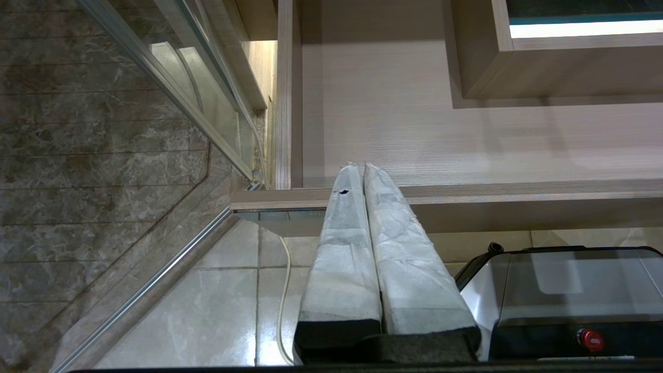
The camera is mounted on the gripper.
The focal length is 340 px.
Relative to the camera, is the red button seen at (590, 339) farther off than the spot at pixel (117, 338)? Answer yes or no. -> no
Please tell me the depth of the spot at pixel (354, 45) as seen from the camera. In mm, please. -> The depth is 551 millimetres.
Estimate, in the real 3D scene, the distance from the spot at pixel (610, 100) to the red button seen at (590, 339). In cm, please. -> Just about 35.5 centimetres.
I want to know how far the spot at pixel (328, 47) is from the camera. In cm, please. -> About 55.1 centimetres from the camera.
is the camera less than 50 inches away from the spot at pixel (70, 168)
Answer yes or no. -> yes
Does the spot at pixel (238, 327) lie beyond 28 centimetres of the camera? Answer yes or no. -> yes
